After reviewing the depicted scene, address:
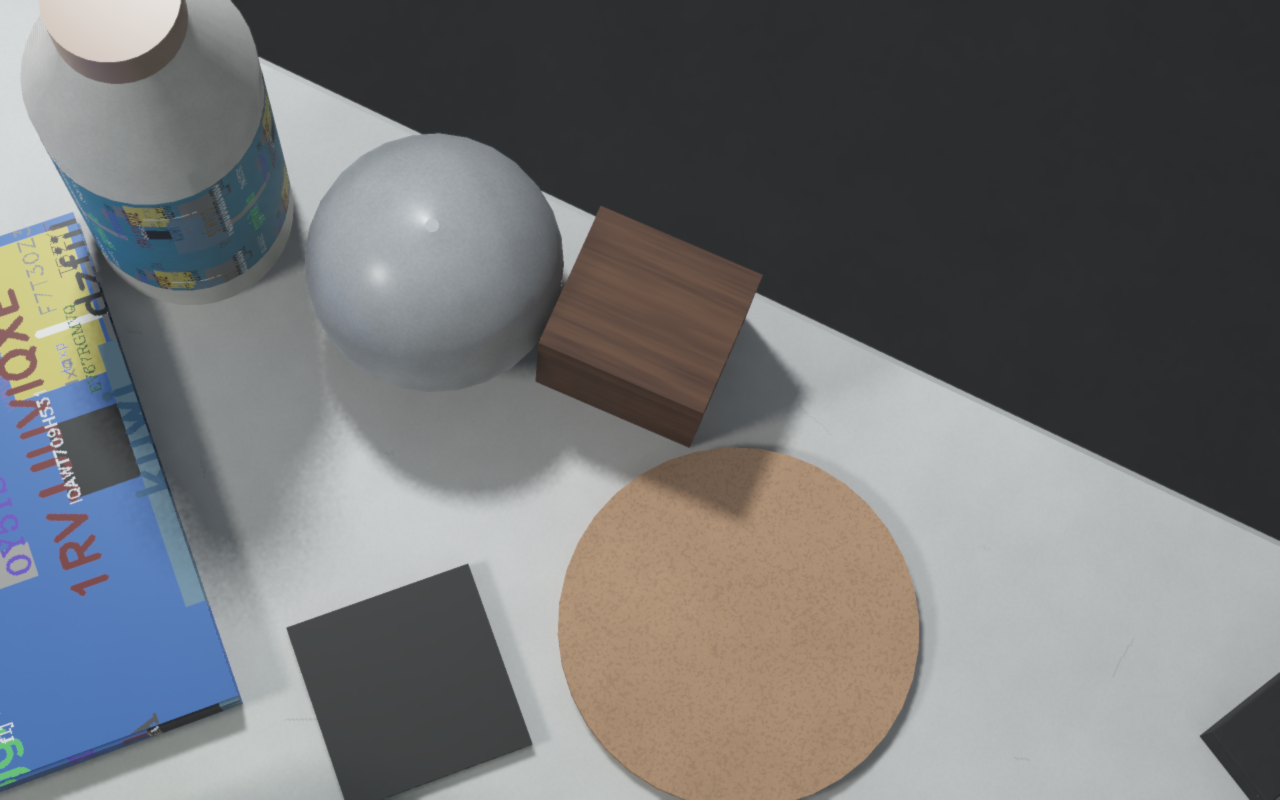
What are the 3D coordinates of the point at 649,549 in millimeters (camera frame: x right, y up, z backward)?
(3, -40, -641)

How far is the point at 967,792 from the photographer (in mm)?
636

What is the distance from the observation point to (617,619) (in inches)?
25.06

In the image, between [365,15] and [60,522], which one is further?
[365,15]

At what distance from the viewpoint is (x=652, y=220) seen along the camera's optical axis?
1.408 metres

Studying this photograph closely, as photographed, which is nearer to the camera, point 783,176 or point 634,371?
point 634,371

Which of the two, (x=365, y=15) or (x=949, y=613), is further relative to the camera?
(x=365, y=15)

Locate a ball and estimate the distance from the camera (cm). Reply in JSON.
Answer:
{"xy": [434, 263], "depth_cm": 59.2}

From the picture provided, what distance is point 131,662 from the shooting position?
619 mm

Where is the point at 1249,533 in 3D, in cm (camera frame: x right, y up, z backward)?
(16.6, -3.6, -65.6)

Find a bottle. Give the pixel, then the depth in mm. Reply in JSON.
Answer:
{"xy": [162, 140], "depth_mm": 542}

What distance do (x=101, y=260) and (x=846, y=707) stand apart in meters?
0.233

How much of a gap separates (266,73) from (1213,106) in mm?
900

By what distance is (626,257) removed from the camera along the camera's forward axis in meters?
0.619

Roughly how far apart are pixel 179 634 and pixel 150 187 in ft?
0.421

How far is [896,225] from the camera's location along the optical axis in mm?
1416

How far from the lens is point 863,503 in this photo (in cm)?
64.8

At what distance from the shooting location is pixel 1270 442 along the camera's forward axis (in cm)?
140.0

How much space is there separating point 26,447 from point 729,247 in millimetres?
812
